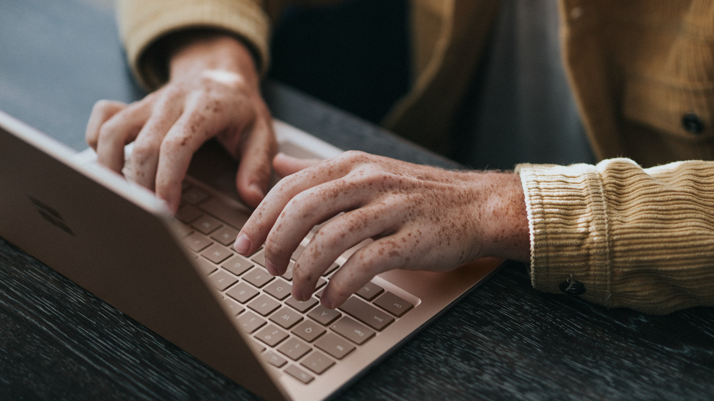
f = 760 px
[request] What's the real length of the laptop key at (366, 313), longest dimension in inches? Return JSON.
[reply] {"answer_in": 1.3}
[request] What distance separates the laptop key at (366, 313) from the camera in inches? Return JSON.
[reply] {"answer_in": 18.5}
